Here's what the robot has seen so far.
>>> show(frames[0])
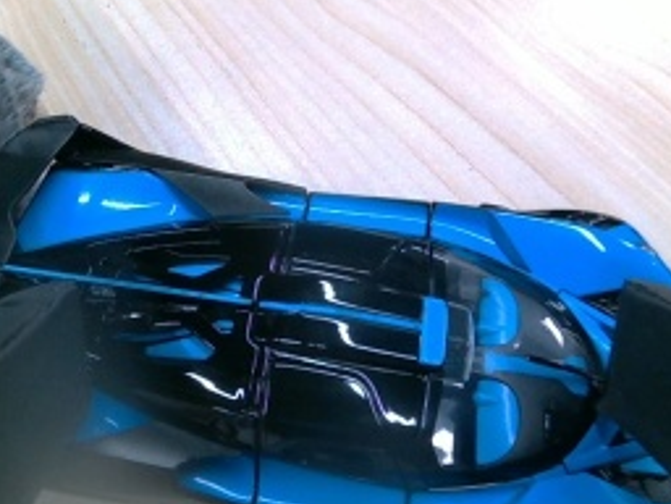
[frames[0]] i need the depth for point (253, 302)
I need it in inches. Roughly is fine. about 4 in
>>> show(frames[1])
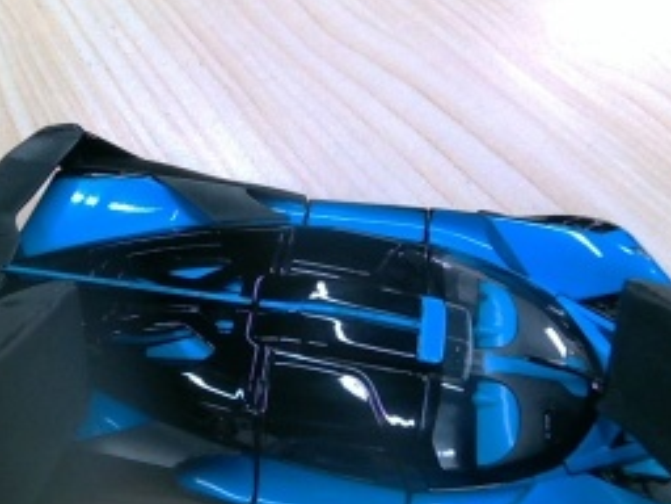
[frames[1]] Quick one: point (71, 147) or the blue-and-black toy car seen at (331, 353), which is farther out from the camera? point (71, 147)
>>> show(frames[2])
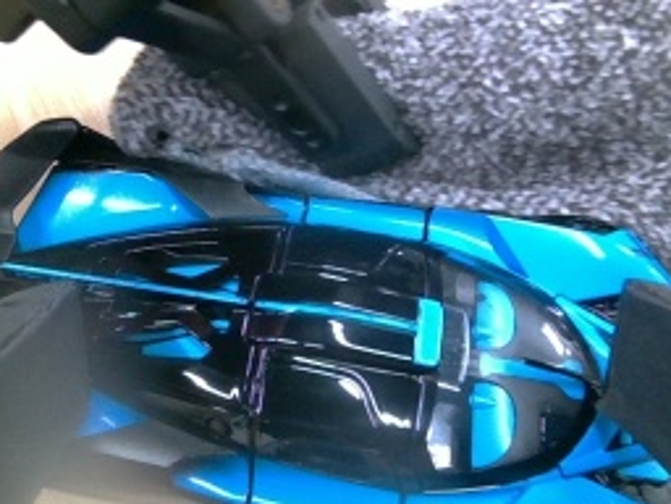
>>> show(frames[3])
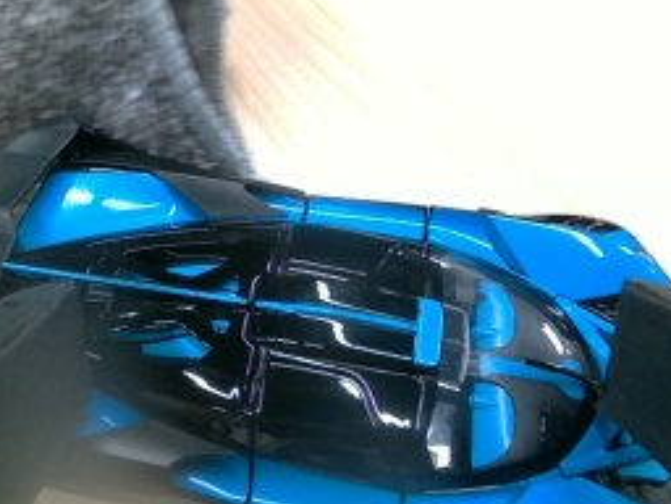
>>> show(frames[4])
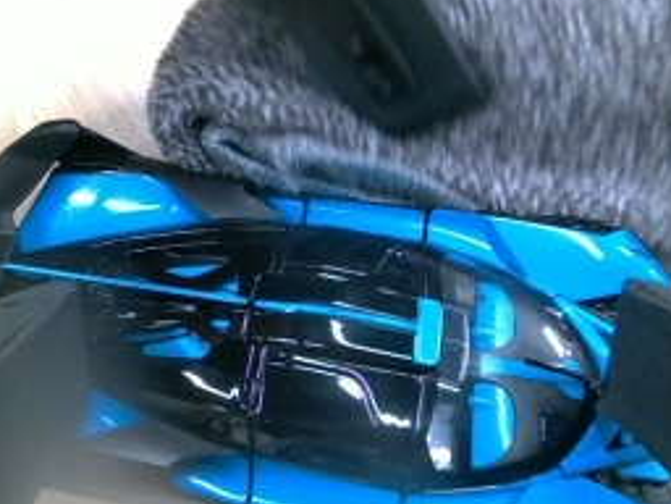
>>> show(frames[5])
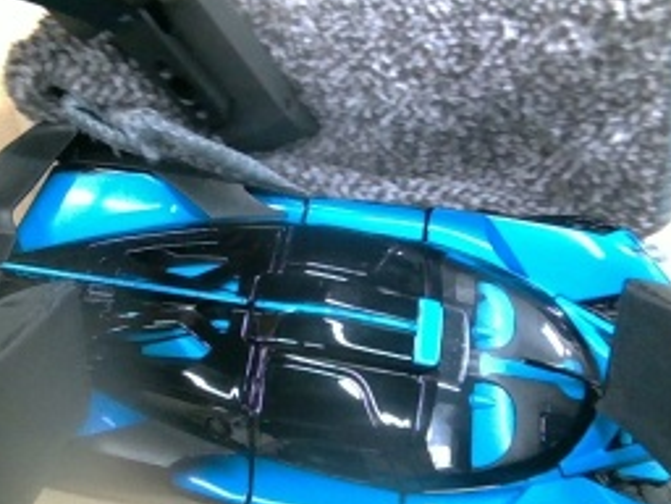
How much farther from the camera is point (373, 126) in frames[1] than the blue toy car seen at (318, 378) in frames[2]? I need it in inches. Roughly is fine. 3 in
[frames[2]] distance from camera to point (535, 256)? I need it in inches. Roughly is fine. about 4 in
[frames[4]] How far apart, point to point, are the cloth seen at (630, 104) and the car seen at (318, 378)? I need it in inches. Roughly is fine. about 3 in
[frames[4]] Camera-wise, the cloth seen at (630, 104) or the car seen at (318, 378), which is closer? the car
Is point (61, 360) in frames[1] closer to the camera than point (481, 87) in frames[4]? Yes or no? yes
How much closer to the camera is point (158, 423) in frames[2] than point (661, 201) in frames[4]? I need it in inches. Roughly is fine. 1 in
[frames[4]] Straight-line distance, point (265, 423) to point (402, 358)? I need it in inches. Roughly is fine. about 1 in
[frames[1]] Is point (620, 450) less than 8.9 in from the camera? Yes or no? yes
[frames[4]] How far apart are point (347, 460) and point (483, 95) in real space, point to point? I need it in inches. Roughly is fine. about 3 in
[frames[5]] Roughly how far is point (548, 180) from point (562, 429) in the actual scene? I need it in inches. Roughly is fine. about 2 in
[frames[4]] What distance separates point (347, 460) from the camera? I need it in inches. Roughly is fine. about 3 in
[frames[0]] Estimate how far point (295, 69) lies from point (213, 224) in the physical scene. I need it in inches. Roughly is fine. about 3 in
